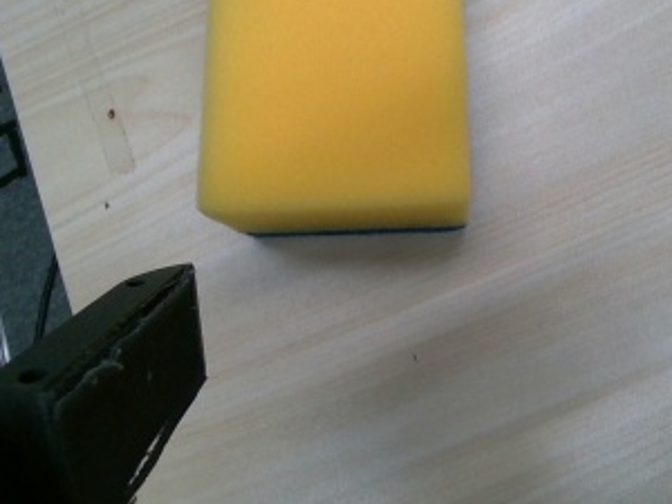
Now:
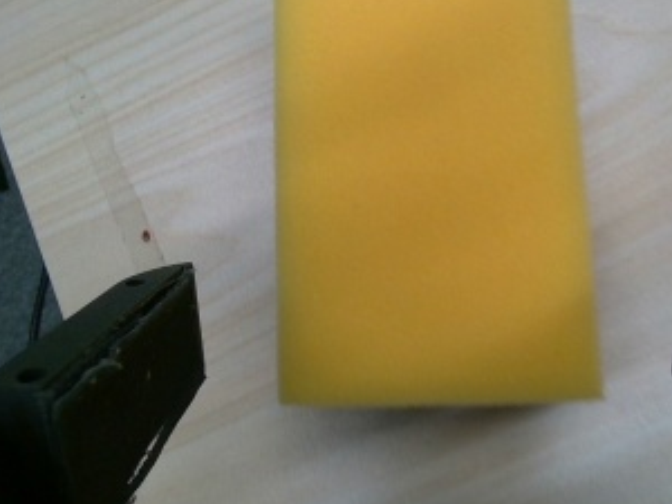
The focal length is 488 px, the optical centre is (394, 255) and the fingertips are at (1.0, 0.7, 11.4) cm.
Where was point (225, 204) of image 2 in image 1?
[179, 86]
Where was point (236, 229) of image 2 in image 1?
[187, 104]
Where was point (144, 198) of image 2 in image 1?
[111, 83]
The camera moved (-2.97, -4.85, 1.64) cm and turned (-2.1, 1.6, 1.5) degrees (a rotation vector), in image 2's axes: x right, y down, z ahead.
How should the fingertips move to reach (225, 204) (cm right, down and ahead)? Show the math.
Same point in image 1: (179, 86)
Lens distortion: small
With the camera's turn undone = (179, 86) rotated by (2.1, -1.6, -1.5) degrees = (155, 69)
Shift in y = 69 - 204 = -135 px
Pixels from centre = 69 - 255 = -186 px
Depth = (focal length * move down - pixels from centre * move ahead) / shift = (488 * (-4.85) - (-186) * 1.64) / (-135) = (-2366.8 - (-305.04)) / (-135) = -2061.76 / (-135) = 15.3 cm
Right of the camera = (x - centre x) * depth / focal length = (225 - 394) * 15.3 / 488 = -5.3 cm
Down from the camera = (y - centre y) * depth / focal length = (204 - 255) * 15.3 / 488 = -1.6 cm
Offset = (right, down, depth) - fingertips = (-5.3, -1.6, 15.3) - (1.0, 0.7, 11.4) = (-6.3, -2.3, 3.9) cm
Would closing now pinch that exact spot? no
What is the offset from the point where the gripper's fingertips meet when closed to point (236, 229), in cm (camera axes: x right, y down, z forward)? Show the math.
Same point in image 1: (187, 104)
Lens distortion: small
With the camera's turn undone = (187, 104) rotated by (2.1, -1.6, -1.5) degrees = (164, 88)
Shift in y = 88 - 229 = -141 px
Pixels from centre = 88 - 255 = -167 px
Depth = (focal length * move down - pixels from centre * move ahead) / shift = (488 * (-4.85) - (-167) * 1.64) / (-141) = (-2366.8 - (-273.88)) / (-141) = -2092.92 / (-141) = 14.8 cm
Right of the camera = (x - centre x) * depth / focal length = (236 - 394) * 14.8 / 488 = -4.8 cm
Down from the camera = (y - centre y) * depth / focal length = (229 - 255) * 14.8 / 488 = -0.8 cm
Offset = (right, down, depth) - fingertips = (-4.8, -0.8, 14.8) - (1.0, 0.7, 11.4) = (-5.8, -1.5, 3.4) cm
Would closing now pinch that exact spot? no
